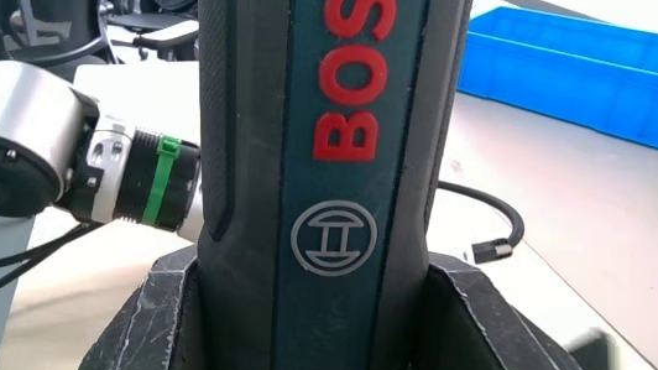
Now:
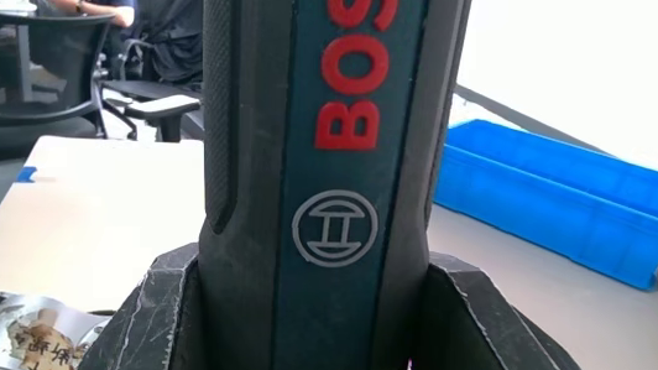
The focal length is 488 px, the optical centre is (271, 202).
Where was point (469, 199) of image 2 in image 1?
[496, 84]
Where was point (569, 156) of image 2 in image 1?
[593, 34]
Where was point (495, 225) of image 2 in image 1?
[522, 106]
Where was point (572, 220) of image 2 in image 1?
[597, 92]
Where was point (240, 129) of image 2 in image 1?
on the gripper
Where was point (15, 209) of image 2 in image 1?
hidden
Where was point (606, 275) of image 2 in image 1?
[630, 141]
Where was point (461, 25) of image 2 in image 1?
on the gripper
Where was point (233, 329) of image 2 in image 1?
on the gripper
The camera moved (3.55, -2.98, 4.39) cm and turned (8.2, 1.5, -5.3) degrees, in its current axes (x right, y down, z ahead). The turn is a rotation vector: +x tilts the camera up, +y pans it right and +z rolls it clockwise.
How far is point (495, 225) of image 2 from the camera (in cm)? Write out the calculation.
In image 1: (522, 106)
Lens distortion: small
Without the rotation = (522, 106) rotated by (-8.2, -1.5, 5.3) degrees = (507, 200)
Disparity in y = 200 - 225 = -25 px
Pixels from centre = 200 - 202 = -2 px
Depth = (focal length * move down - pixels from centre * move ahead) / disparity = (488 * (-2.98) - (-2) * 4.39) / (-25) = (-1454.24 - (-8.78)) / (-25) = -1445.46 / (-25) = 57.8 cm
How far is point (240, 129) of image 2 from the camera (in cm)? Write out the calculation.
In image 1: it moves with the camera, so can't triangulate
Depth: about 6.3 cm
